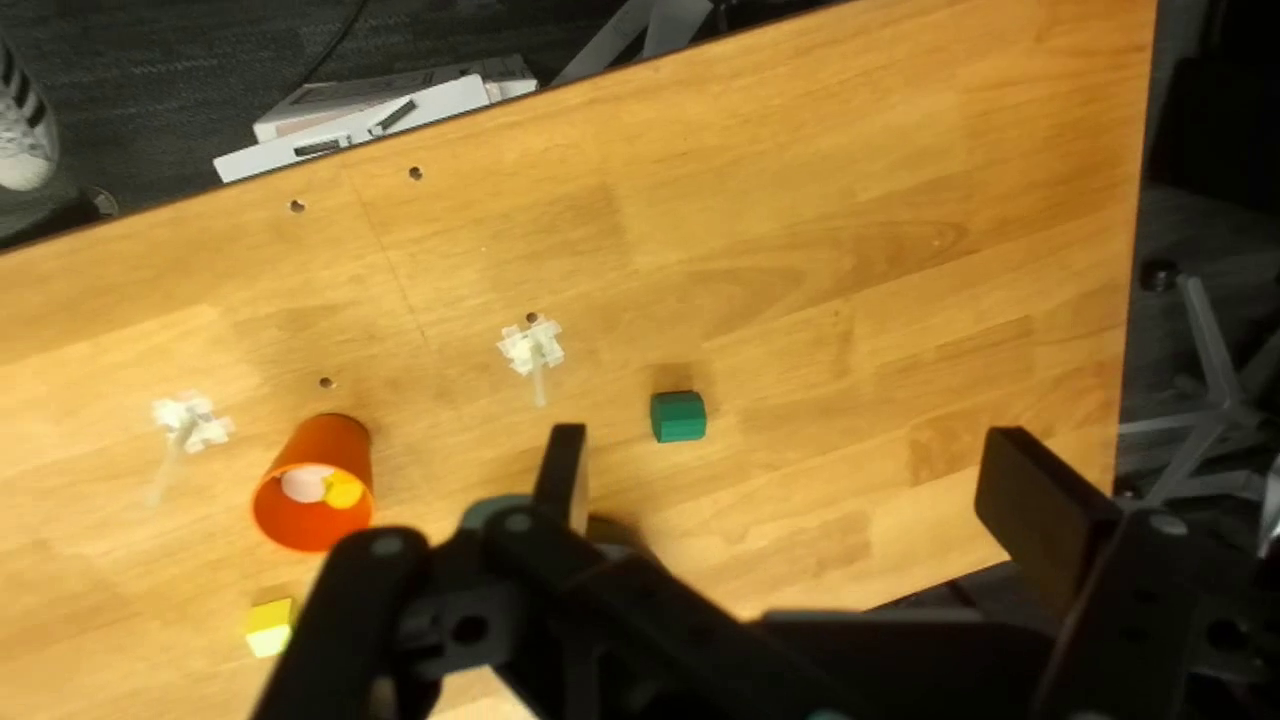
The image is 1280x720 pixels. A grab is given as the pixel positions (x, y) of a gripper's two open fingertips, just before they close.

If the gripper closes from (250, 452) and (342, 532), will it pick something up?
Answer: Yes

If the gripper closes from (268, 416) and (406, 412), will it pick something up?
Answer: No

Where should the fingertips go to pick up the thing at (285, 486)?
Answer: [[266, 437], [391, 466]]

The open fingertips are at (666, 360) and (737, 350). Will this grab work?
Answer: No

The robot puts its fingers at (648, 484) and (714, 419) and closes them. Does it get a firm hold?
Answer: No

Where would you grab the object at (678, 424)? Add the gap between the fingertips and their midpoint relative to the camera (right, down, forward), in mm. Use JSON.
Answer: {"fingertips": [[638, 412], [708, 402]], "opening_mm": 58, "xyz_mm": [25, 35, 597]}

